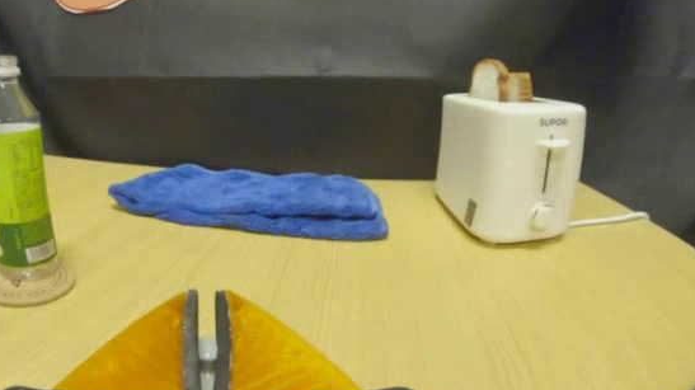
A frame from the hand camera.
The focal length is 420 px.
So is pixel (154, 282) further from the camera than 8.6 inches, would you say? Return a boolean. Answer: True
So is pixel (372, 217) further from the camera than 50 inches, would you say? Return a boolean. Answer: False
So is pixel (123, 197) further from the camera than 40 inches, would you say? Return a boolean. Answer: False
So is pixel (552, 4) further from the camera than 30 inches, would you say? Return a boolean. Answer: False
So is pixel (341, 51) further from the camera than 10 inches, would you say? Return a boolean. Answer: True
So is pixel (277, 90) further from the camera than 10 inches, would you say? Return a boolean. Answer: True
